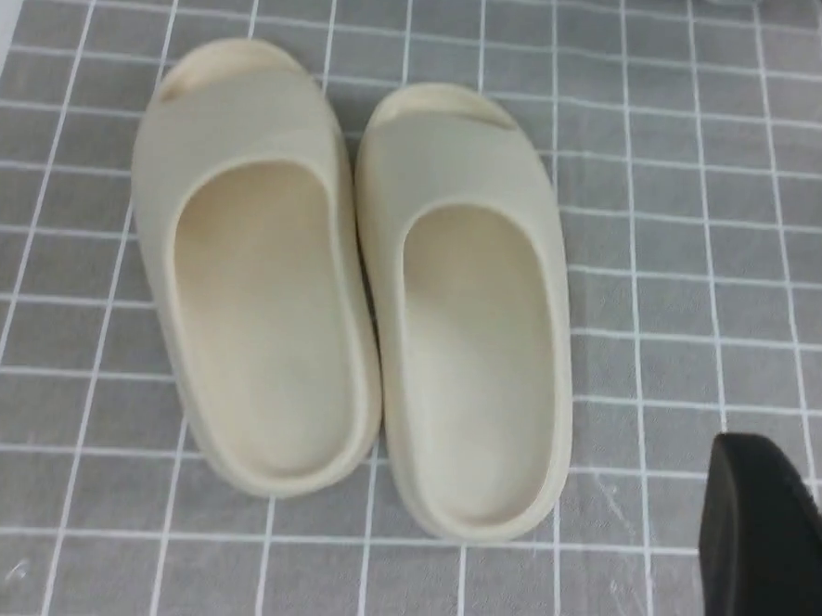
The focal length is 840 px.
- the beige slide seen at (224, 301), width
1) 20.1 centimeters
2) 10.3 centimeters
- 2
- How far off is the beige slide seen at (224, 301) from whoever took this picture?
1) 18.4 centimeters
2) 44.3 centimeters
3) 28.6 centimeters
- 2
